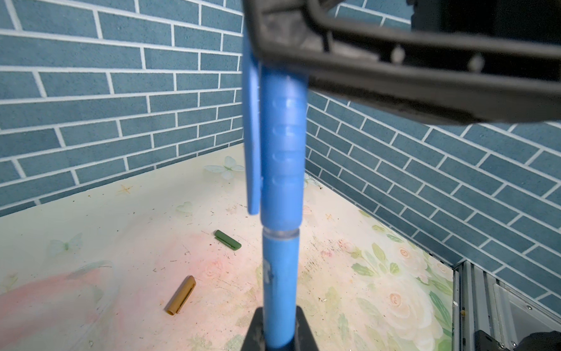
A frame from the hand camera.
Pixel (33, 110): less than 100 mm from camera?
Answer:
no
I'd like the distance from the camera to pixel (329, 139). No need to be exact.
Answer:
approx. 709 mm
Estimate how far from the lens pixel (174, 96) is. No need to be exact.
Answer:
approx. 494 mm
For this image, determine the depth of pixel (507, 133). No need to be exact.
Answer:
approx. 467 mm
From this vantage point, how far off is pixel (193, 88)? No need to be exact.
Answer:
approx. 521 mm
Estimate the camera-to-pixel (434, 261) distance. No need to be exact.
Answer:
approx. 545 mm
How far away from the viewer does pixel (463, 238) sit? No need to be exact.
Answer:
approx. 565 mm
